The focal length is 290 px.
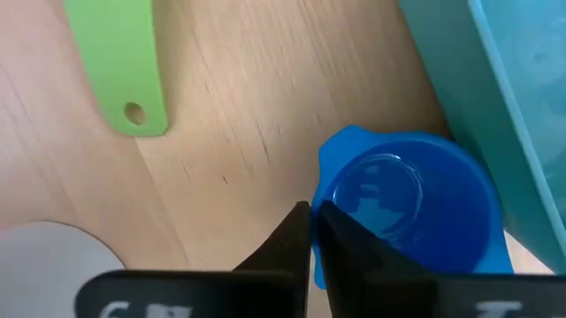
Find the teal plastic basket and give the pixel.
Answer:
(495, 97)

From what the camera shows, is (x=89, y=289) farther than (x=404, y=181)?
No

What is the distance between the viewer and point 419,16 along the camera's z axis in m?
0.10

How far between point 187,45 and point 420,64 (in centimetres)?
10.1

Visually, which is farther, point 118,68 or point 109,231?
point 109,231

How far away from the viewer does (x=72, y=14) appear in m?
0.11

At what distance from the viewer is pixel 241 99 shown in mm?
128

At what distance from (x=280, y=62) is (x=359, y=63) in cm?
3.4

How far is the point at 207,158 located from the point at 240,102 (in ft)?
0.10

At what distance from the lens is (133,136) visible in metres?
0.14

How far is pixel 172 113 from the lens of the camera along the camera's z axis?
132 millimetres

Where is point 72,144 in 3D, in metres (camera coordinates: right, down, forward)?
(-0.105, -0.009, 0.139)

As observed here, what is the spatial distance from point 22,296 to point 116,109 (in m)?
0.08

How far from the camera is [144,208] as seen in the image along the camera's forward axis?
141mm

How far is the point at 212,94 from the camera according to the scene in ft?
0.42

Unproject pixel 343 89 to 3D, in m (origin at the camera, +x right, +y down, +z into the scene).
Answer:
(0.025, -0.031, 0.124)

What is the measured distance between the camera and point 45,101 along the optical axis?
0.449 ft

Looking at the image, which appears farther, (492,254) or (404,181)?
(404,181)
